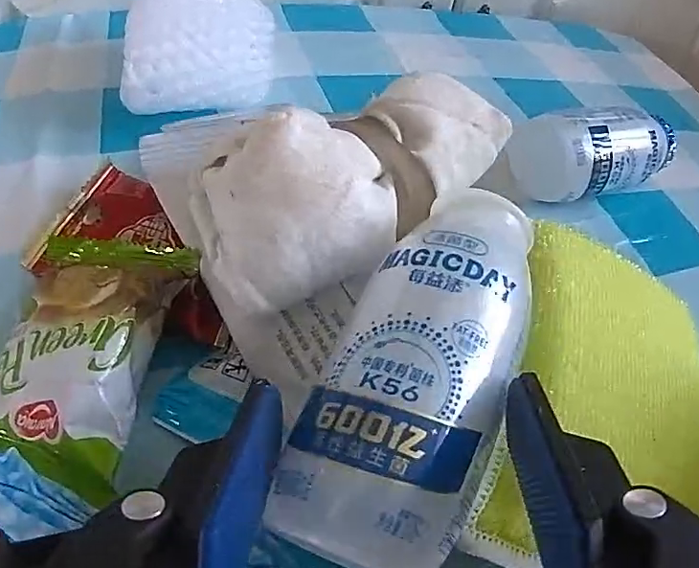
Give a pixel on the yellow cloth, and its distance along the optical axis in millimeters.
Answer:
(615, 347), 160 millimeters

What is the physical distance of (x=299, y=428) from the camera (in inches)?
4.57

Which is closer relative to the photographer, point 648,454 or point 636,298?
point 648,454

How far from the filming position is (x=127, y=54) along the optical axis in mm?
215

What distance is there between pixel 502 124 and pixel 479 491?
105mm

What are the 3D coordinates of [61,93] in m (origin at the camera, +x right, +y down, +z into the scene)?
(-0.146, -0.092, 0.259)

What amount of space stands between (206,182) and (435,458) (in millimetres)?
85

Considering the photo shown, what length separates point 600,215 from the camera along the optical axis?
264mm

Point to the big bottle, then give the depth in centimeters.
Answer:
[414,385], 11.2 centimeters

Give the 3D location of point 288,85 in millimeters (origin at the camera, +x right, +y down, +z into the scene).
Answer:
(-33, -102, 292)

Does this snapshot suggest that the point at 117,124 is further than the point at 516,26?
No

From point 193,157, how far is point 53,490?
0.11 m

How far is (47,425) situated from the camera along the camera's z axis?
0.13m

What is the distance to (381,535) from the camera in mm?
104

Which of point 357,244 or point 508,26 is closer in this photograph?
point 357,244

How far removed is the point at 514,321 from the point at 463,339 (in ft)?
0.05

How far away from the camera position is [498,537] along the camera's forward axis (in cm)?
12.2

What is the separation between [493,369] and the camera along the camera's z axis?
118mm

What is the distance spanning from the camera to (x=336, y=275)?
5.62 inches
